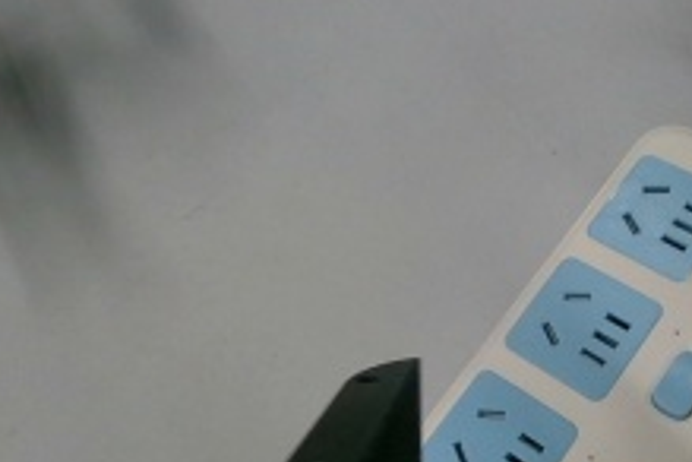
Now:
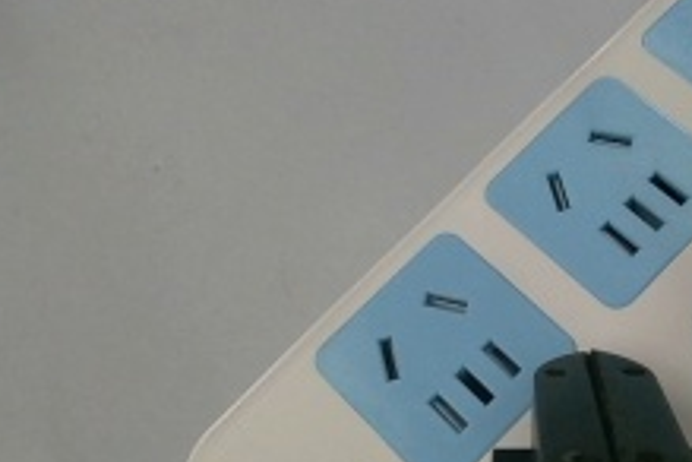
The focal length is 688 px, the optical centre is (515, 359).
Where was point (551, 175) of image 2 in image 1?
[544, 324]
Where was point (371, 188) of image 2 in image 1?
[425, 345]
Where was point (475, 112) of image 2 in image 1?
[487, 283]
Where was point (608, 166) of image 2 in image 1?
[578, 313]
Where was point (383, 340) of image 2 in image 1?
[456, 443]
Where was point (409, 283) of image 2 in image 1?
[466, 405]
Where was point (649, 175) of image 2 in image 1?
[605, 315]
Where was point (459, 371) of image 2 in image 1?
[506, 455]
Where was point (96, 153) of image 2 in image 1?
[231, 349]
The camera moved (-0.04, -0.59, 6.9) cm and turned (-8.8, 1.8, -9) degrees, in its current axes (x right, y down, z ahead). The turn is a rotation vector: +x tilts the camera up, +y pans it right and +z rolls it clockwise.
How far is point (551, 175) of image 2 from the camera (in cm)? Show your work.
In image 1: (544, 324)
Lens distortion: small
With the camera's turn undone = (544, 324) rotated by (8.8, -1.8, 9) degrees = (536, 220)
Parallax in y = 220 − 175 = 45 px
Pixels from centre = 220 − 359 = -139 px
Depth = (focal length × move down − pixels from centre × move ahead) / parallax = (688 × (-0.59) − (-139) × 6.9) / 45 = (-405.92 − (-959.1)) / 45 = 553.18 / 45 = 12.3 cm
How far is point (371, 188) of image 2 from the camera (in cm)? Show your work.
In image 1: (425, 345)
Lens distortion: small
With the camera's turn undone = (425, 345) rotated by (8.8, -1.8, 9) degrees = (413, 222)
Parallax in x = 413 − 371 = 42 px
Pixels from centre = 413 − 515 = -102 px
Depth = (focal length × move right − pixels from centre × move ahead) / parallax = (688 × (-0.04) − (-102) × 6.9) / 42 = (-27.52 − (-703.8)) / 42 = 676.28 / 42 = 16.1 cm
